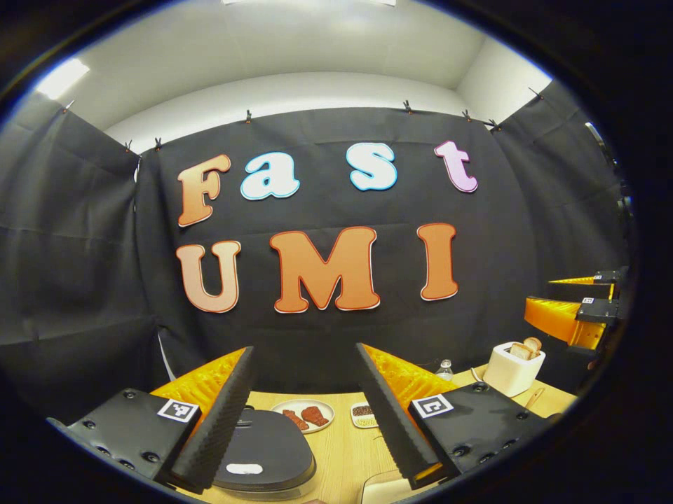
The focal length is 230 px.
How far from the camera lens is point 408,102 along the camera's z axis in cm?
84.9

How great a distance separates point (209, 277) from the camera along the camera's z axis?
2.446 ft

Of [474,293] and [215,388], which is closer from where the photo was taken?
[215,388]

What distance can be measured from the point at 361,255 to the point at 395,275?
13.6 centimetres

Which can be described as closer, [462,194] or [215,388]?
[215,388]

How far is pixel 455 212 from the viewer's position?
0.735 m

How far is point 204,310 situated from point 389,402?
86.5 centimetres

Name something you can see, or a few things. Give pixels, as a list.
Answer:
- rice cooker (262, 448)
- toaster (513, 369)
- light wooden table (339, 448)

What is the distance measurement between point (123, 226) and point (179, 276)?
389 millimetres

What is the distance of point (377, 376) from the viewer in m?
0.100

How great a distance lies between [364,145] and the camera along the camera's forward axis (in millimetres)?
758

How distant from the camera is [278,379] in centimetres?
68.9

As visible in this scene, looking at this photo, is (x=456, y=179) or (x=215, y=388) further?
(x=456, y=179)

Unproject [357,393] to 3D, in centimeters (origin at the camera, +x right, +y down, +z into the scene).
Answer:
(10.1, 56.5, 64.8)

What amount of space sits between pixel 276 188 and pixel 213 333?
67.7cm

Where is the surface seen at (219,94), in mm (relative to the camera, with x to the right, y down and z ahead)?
(-639, -1098, 891)

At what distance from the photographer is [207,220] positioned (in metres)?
0.769

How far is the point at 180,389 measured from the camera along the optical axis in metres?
0.067
